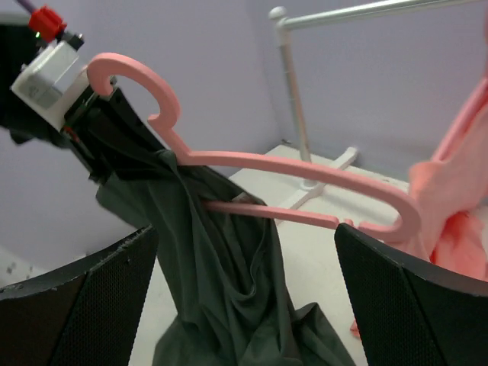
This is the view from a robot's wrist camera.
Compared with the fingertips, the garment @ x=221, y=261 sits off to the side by 1.3 inches to the left.
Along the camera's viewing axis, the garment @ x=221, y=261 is 14.4 inches out.
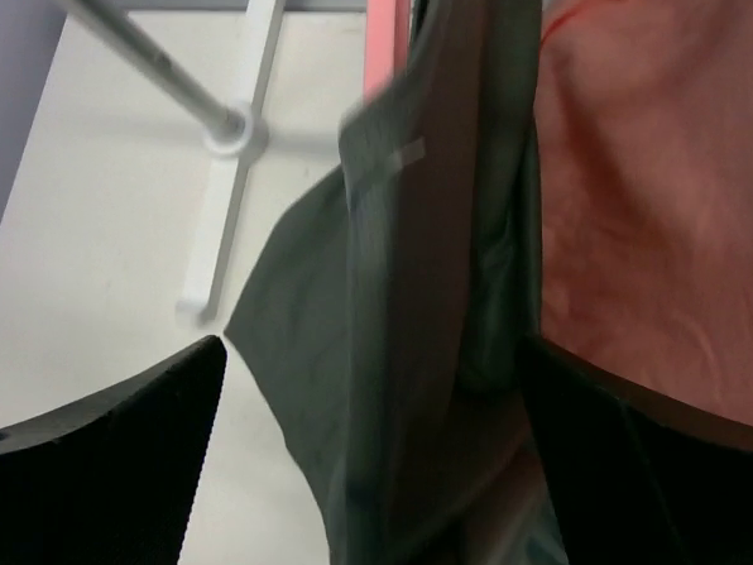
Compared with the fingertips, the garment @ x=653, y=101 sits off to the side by 5.8 inches to the right.
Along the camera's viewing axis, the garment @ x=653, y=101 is 10.1 inches out.
